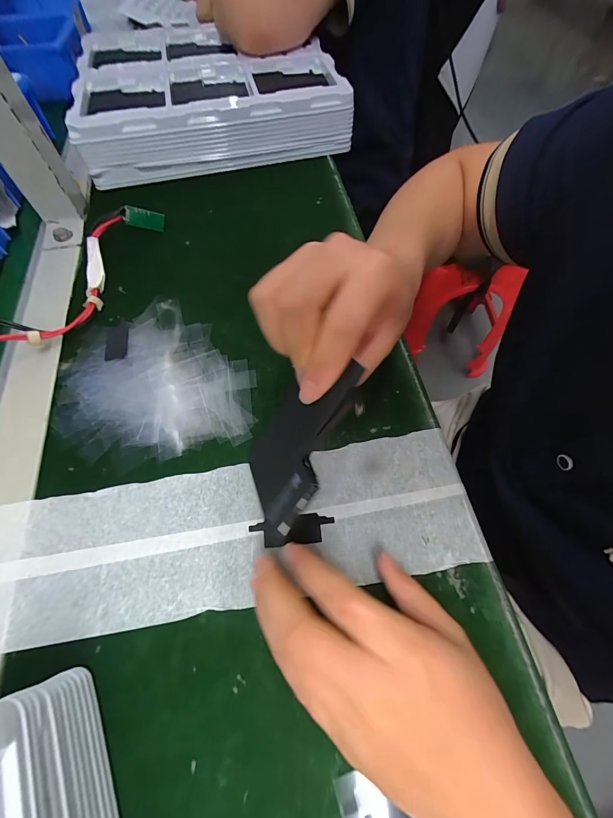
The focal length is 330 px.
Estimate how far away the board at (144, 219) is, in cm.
34.5
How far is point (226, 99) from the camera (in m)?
0.40
